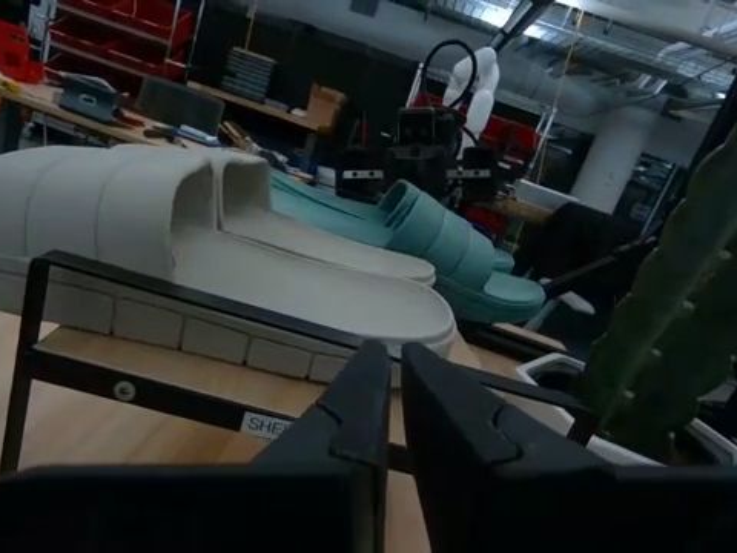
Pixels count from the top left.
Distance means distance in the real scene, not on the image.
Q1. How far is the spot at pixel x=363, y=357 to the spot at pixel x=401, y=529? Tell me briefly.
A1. Just about 300 millimetres.

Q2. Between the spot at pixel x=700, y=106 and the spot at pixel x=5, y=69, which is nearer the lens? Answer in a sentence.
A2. The closer one is the spot at pixel x=5, y=69.

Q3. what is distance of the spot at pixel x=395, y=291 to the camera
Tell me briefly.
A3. 243 millimetres, roughly.

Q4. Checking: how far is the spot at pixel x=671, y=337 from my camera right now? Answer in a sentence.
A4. I'd say 285 millimetres.

